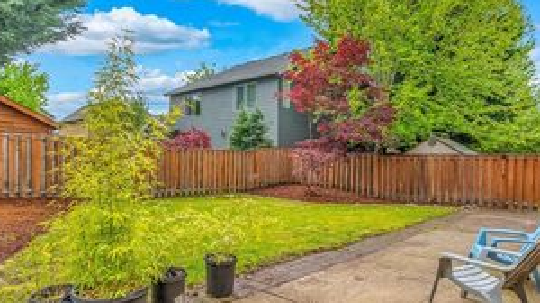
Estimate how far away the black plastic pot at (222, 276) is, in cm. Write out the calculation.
Edge pixels: (220, 254), (220, 298)
Actual span ≈ 36.5 cm
Apparent span = 298 − 254 = 44 px
Focal length ≈ 400 px
Distance = focal length × actual span / apparent span = 400 × 36.5 / 44 = 331.8 cm
